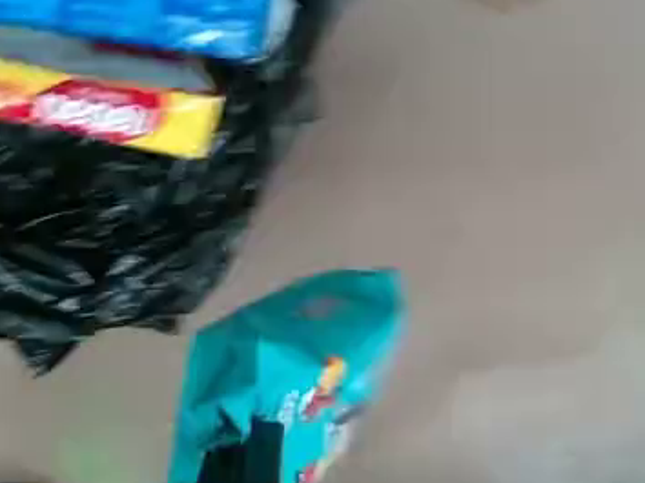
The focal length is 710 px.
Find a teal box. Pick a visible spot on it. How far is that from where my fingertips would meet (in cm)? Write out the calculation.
Where the fingertips would meet: pixel (250, 458), depth ≈ 15.6 cm
Teal box: pixel (296, 367), depth ≈ 15.6 cm
Forward = object depth - fingertip depth = 15.6 - 15.6 = 0.0 cm
Right of the fingertips ≈ 1.0 cm
Down from the fingertips ≈ -2.0 cm
Straight-line distance = √(forward² + right² + down²) = √(0.0² + 1.0² + (-2.0)²) = 2.2 cm
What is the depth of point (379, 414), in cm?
71.9
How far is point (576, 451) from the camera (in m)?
0.880
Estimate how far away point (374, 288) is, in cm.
19.9
